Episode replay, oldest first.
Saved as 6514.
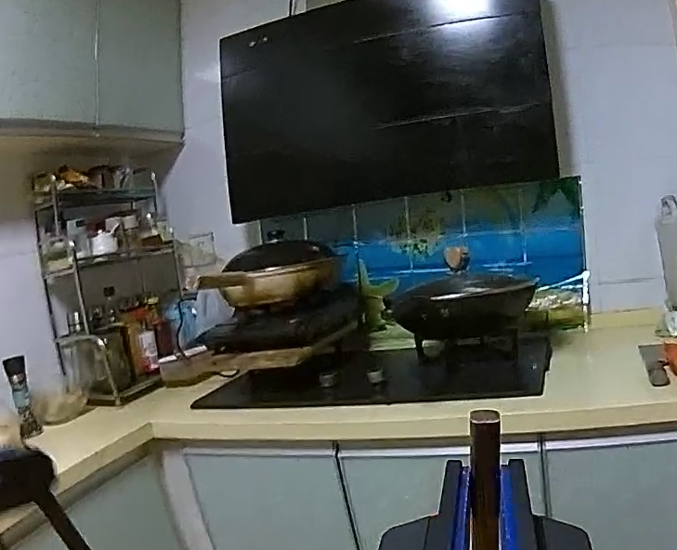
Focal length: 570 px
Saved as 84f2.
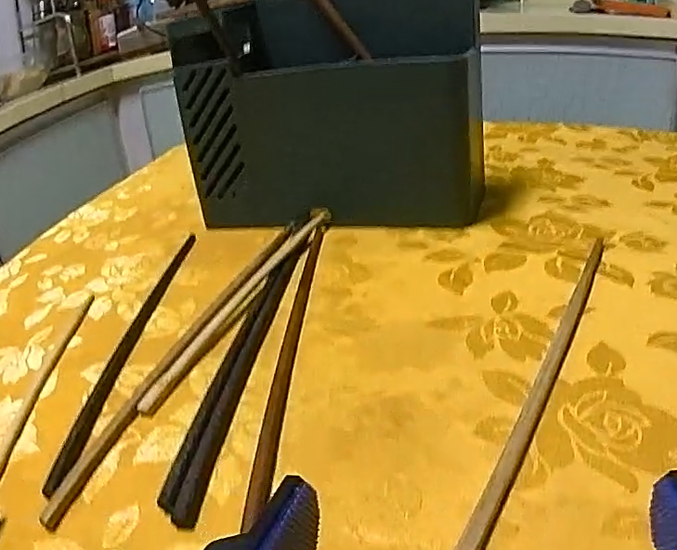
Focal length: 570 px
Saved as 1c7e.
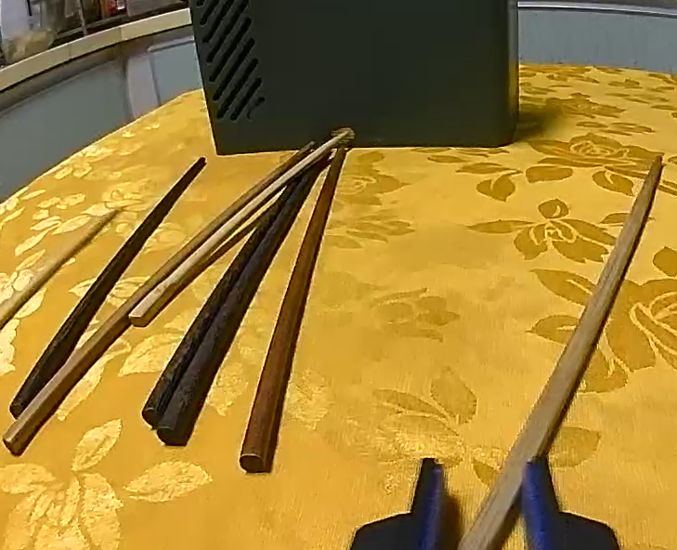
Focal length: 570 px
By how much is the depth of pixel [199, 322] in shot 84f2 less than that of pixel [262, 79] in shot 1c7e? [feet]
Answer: 0.2 ft
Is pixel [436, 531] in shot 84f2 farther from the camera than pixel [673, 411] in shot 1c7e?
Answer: Yes
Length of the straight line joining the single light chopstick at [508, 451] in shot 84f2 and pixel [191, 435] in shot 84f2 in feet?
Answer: Around 0.4 ft
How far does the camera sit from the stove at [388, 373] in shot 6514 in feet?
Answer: Around 3.9 ft
